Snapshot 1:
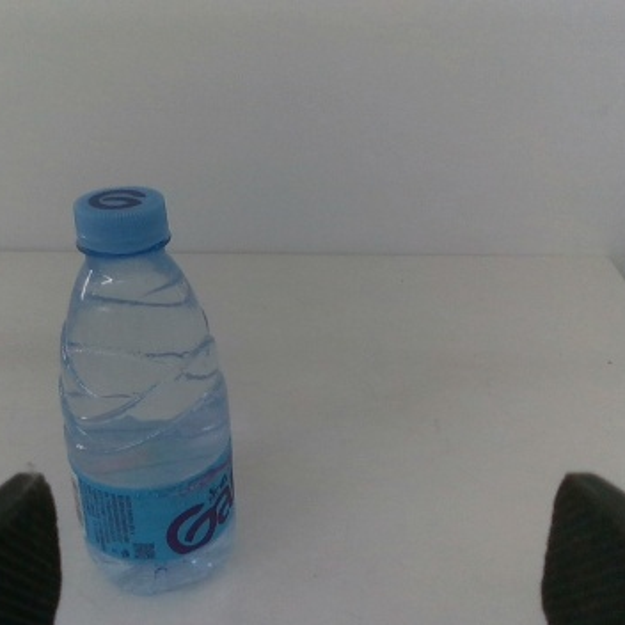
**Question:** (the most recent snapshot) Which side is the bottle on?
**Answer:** Left.

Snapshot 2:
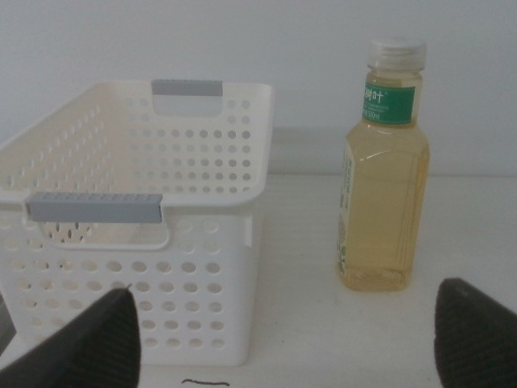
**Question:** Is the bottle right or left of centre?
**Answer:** Right.

